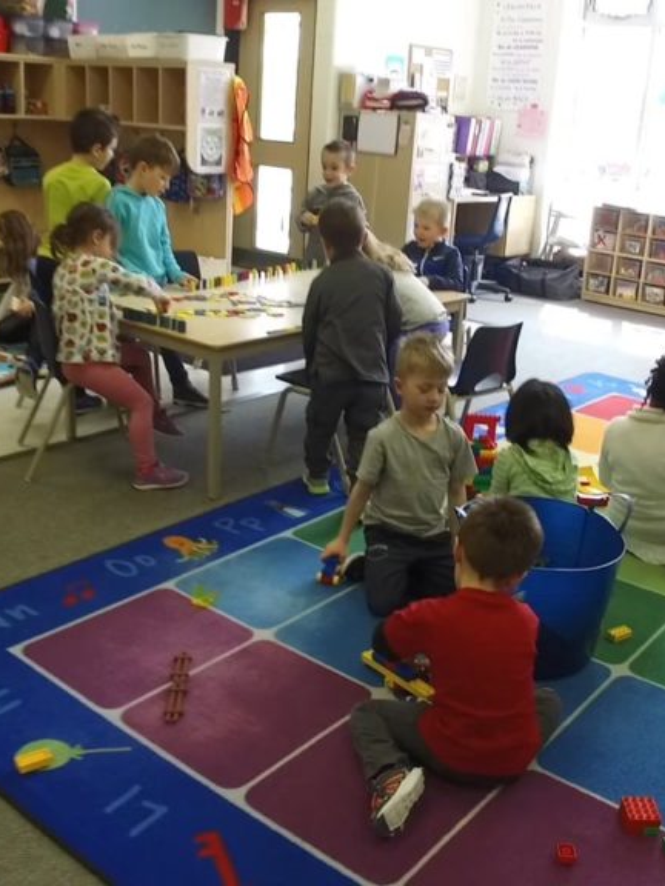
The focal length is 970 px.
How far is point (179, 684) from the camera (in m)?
2.63
